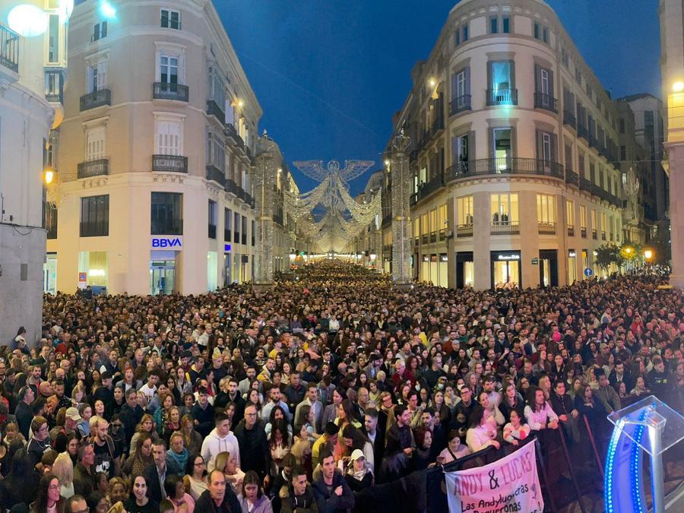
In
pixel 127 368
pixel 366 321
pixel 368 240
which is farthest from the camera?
pixel 368 240

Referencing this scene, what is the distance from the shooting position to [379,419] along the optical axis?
738 cm

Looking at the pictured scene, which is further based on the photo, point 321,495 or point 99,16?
point 99,16

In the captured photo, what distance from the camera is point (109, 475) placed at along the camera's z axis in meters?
6.24

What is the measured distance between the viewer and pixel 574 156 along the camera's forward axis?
38.8m

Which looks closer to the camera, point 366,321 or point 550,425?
point 550,425

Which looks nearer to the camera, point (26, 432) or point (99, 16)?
point (26, 432)

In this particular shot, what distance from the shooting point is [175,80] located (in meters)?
30.4

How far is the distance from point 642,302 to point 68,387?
57.7ft

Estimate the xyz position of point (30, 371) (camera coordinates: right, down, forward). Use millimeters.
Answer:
(-5204, 1913, 9008)

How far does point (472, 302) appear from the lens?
799 inches

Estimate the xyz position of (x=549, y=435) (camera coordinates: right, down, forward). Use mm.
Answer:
(2614, 2247, 6817)

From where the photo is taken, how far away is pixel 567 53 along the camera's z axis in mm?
39111

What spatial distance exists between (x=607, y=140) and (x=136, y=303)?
47.7m

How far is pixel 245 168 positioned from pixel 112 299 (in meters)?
27.9

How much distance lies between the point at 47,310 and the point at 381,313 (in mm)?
11895

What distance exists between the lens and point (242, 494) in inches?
207

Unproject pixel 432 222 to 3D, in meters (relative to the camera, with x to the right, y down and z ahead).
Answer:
(7.07, -2.69, 42.58)

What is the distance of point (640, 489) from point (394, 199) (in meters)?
28.2

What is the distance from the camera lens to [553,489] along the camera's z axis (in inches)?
267

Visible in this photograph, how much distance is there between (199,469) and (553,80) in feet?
117

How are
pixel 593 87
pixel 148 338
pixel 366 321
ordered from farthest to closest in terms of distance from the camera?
1. pixel 593 87
2. pixel 366 321
3. pixel 148 338

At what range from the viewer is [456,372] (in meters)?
9.79
